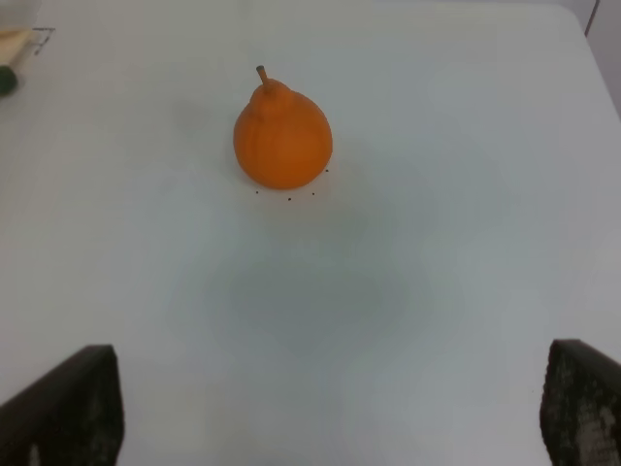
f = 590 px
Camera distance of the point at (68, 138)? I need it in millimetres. Close to 542 mm.
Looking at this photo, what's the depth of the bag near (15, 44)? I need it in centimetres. That's 60 cm.
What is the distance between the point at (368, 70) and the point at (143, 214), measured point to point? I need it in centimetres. Best guess: 28 cm.
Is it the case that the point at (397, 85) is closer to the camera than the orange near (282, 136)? No.
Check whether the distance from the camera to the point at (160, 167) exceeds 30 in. No.
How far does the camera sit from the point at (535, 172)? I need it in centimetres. It's roughly 52 cm from the lens.
